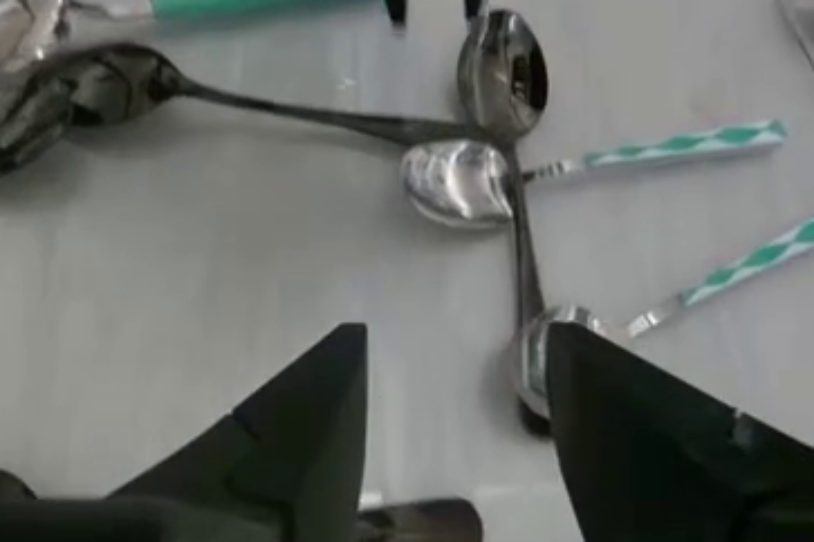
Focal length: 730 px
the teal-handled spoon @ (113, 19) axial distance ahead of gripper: 19.8cm
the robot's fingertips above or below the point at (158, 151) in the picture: below
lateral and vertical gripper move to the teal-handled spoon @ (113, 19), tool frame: 11.9cm left, 3.2cm up
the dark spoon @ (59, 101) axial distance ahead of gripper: 14.7cm
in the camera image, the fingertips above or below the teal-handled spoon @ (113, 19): below
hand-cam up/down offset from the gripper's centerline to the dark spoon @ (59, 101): 0.9cm up
